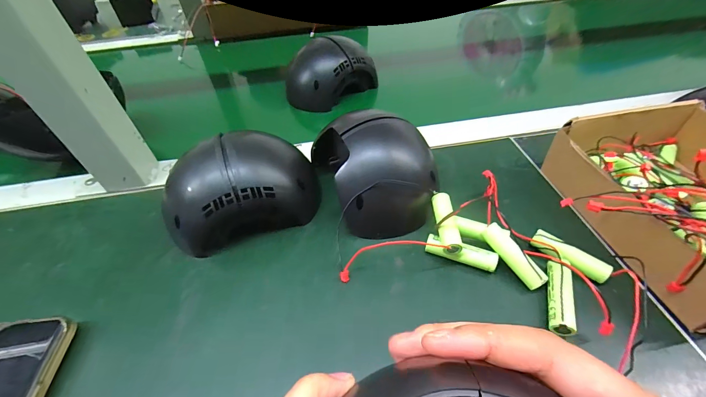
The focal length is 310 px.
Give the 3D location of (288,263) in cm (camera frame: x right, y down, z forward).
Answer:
(-5.0, 5.0, 23.9)

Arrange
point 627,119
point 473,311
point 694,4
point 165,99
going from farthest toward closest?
point 694,4
point 165,99
point 627,119
point 473,311

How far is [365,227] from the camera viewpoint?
0.247 meters

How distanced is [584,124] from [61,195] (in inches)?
19.48

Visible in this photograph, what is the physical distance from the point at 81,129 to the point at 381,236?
0.269 meters

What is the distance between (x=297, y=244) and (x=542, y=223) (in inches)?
7.91

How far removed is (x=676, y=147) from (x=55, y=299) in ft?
1.791

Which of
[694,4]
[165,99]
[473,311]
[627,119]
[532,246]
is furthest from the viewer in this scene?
[694,4]

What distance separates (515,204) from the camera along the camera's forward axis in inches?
10.66

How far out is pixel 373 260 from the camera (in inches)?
9.40

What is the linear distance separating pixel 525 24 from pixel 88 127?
0.882m

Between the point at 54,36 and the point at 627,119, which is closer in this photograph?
the point at 54,36

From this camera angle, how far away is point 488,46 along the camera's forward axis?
33.55 inches

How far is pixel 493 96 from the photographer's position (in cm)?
91.7

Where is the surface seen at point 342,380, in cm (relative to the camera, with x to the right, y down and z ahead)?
(-0.4, 7.2, 12.4)

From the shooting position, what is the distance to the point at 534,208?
267 millimetres

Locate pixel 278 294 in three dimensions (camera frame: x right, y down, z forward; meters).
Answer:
(-0.053, 0.068, 0.223)

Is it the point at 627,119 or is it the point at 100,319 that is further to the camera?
the point at 627,119

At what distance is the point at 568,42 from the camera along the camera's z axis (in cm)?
81.8

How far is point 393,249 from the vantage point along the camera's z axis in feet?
0.807

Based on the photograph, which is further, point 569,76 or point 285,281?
point 569,76

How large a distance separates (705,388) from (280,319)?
248mm

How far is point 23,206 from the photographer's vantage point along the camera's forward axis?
1.007ft
